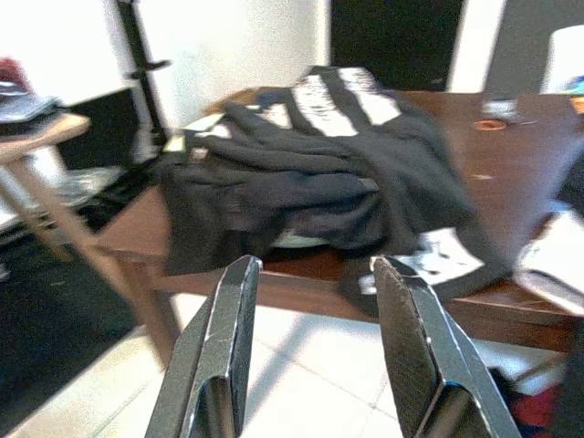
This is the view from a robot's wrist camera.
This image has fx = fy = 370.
In the real scene, the point at x=278, y=210 and the point at x=202, y=182 are separated by 10.5 cm, point to point.
In the real scene, the point at x=265, y=110 and the point at x=315, y=217 are separated by 21.7 cm, point to point.
In the real scene, the point at x=465, y=376 and the point at x=174, y=366 are separated by 5.3 cm, point to point.
For the point at x=202, y=182 versus the point at x=174, y=366, closer to the camera is the point at x=174, y=366.
Looking at the point at x=265, y=110 and the point at x=21, y=113, the one further back is the point at x=21, y=113.
